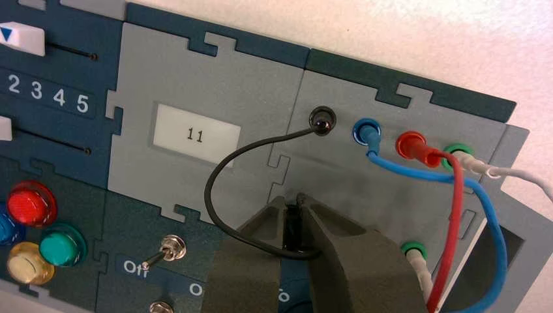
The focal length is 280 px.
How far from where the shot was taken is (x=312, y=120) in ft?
0.469

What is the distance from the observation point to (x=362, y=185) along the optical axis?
14.9 centimetres

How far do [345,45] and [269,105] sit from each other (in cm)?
10.7

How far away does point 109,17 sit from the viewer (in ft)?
0.483

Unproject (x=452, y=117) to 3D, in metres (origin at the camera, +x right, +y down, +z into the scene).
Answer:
(0.087, -0.018, 0.134)

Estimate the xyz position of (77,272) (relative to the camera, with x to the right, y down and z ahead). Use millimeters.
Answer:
(-140, 84, 195)

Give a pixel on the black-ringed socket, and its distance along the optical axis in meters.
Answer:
(331, 117), 0.141 meters

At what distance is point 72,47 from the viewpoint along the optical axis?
0.154 m

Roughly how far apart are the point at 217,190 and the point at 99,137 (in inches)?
3.11

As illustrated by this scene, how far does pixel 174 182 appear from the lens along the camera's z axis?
16.7cm

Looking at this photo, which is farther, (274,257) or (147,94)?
(147,94)

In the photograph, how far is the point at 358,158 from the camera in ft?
0.479

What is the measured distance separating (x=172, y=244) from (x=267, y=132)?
0.094 m

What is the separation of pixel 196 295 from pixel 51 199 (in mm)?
115

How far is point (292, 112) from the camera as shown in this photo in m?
0.145

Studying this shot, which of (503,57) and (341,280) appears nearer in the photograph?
(341,280)

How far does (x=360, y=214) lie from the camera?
0.503 ft

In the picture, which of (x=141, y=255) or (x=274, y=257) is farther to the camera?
(x=141, y=255)
